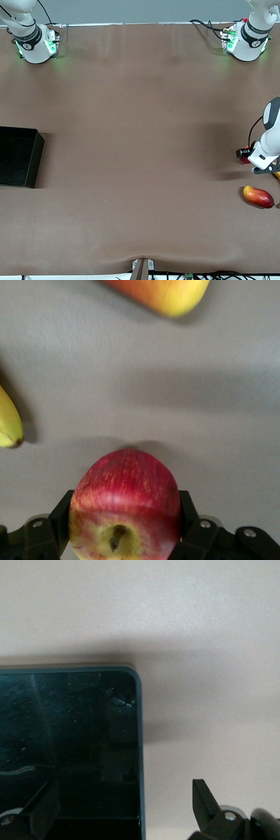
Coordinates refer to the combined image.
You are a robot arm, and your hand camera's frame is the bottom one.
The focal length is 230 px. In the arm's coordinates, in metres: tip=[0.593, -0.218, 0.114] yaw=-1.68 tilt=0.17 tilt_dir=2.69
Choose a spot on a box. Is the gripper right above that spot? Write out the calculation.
Box: at (137, 735)
Going straight down, the gripper lands at: (135, 725)
Gap right in the picture ≈ 0.002 m
Gap up in the picture ≈ -0.013 m
Picture right, in the arm's axes = (cos(yaw), sin(yaw)) = (cos(-1.68), sin(-1.68)) = (-0.109, -0.994)
Picture up, in the arm's axes = (-sin(yaw), cos(yaw)) = (0.994, -0.109)
Move = gap right × picture right + gap up × picture up = 0.002 × (-0.109, -0.994) + (-0.013) × (0.994, -0.109) = (-0.013, -0.001) m
New position = tip + move = (0.593, -0.218) + (-0.013, -0.001) = (0.580, -0.219) m
Distance to move = √((-0.013)² + (-0.001)²) = 0.013 m
Lined up (within 0.02 m)? 0.013 < 0.02, so yes
